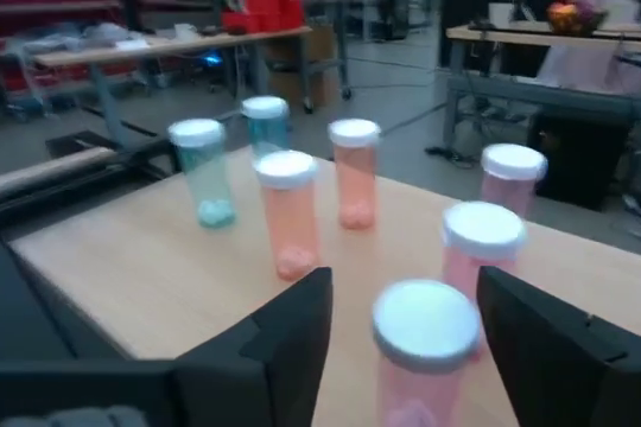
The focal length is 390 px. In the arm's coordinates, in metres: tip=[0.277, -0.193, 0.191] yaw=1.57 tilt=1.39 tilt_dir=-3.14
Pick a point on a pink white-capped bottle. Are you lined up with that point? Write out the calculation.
Pink white-capped bottle: pixel (427, 348)
Where the gripper would land if lowered straight down: (400, 404)
Gap right in the picture ≈ 0.004 m
Gap up in the picture ≈ -0.021 m, ignoring height (the point only appears above the landing spot because of the viewpoint)
Picture right, in the arm's axes = (cos(yaw), sin(yaw)) = (cos(1.57), sin(1.57)) = (0.001, 1.000)
Picture up, in the arm's axes = (-sin(yaw), cos(yaw)) = (-1.000, 0.001)
Move = gap right * picture right + gap up * picture up = 0.004 * (0.001, 1.000) + (-0.021) * (-1.000, 0.001) = (0.021, 0.004) m
Goal = tip + move = (0.277, -0.193) + (0.021, 0.004) = (0.298, -0.189) m
Length of the move = sqrt(0.021^2 + 0.004^2) = 0.021 m
Lined up (within 0.02 m)? 0.021 >= 0.02, so no
